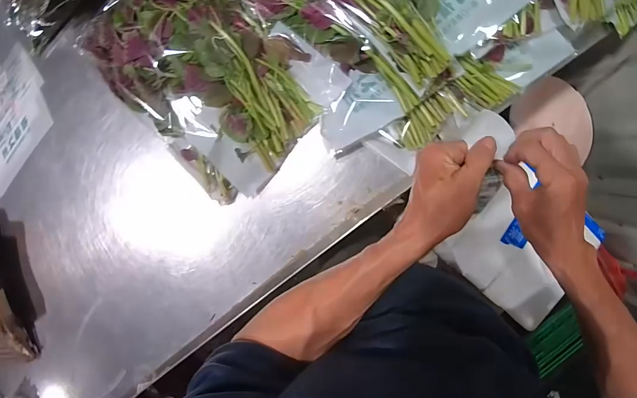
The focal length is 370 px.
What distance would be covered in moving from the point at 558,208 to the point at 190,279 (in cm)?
51.3

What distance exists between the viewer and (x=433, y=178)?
303mm

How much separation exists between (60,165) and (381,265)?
0.62m

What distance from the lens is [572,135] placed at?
33.23 inches

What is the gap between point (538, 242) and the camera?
0.928ft

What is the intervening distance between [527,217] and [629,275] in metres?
1.28

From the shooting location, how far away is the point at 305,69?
49.7 centimetres

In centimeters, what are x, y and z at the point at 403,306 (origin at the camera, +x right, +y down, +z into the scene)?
(9.0, 11.5, 37.6)

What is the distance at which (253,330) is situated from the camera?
0.33 m

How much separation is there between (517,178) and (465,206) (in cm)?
6.5

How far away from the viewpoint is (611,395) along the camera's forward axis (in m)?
0.24

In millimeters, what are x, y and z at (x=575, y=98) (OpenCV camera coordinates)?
(701, -306, 819)

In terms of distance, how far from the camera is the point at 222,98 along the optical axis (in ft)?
1.57

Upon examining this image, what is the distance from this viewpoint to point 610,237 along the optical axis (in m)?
1.17

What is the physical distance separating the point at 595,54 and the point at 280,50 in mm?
815

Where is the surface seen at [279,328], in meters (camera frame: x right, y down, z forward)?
(-0.037, 0.117, 0.319)

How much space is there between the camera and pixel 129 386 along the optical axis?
577mm

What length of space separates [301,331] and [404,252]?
0.377 ft
